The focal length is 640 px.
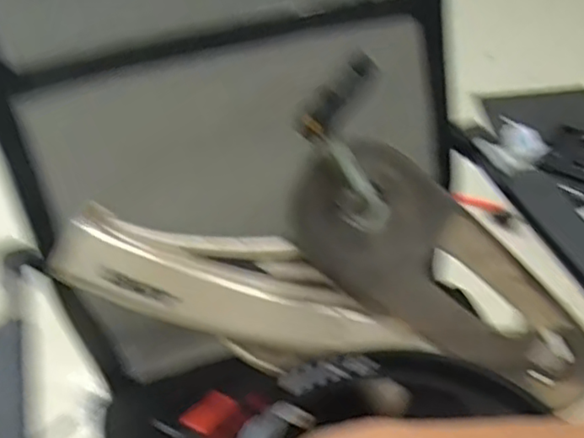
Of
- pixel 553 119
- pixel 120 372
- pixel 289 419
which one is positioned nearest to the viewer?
pixel 289 419

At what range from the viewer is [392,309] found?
592 mm

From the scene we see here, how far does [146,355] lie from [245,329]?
7.07 inches

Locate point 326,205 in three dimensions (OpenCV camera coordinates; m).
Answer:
(0.033, -0.013, 0.597)

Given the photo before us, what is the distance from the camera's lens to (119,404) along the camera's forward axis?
75.2 centimetres

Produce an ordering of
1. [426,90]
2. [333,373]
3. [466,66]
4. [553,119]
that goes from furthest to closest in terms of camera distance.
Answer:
1. [466,66]
2. [553,119]
3. [426,90]
4. [333,373]

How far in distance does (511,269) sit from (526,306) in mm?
38

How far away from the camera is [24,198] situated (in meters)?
0.595

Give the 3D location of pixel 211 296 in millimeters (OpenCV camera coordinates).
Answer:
(-76, 73, 600)

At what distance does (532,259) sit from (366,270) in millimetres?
162

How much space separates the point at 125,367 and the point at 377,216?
14.04 inches

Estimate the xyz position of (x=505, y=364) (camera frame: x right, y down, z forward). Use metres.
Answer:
(0.200, 0.137, 0.588)

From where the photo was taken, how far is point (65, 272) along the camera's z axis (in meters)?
0.590

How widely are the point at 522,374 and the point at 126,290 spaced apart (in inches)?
14.83

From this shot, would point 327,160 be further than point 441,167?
No

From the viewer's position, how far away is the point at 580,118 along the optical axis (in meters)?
1.625

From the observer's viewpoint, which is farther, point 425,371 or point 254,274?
point 254,274

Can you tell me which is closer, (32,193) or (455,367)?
(455,367)

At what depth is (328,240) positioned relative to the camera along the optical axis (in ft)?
1.977

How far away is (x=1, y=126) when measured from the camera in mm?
570

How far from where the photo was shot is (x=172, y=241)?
0.612 metres

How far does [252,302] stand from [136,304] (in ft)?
0.346

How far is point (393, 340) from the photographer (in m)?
0.585
